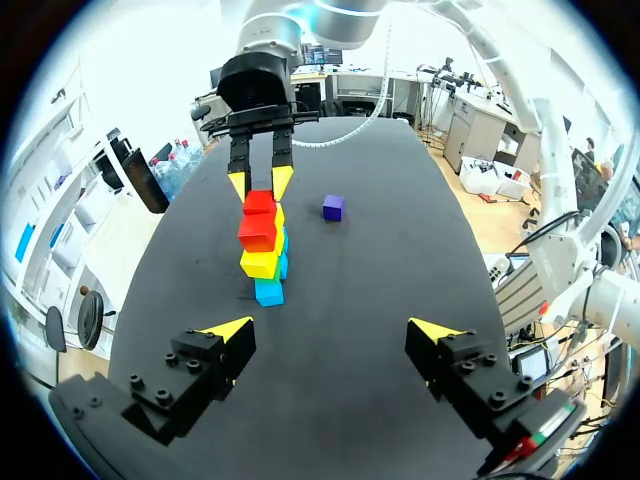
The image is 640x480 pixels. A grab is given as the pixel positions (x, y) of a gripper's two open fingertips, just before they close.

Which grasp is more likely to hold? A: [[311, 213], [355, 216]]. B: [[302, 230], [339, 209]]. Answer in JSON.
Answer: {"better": "A", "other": "finger_hits_object"}

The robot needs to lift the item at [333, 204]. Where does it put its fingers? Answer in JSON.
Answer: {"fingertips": [[319, 209], [349, 214]]}

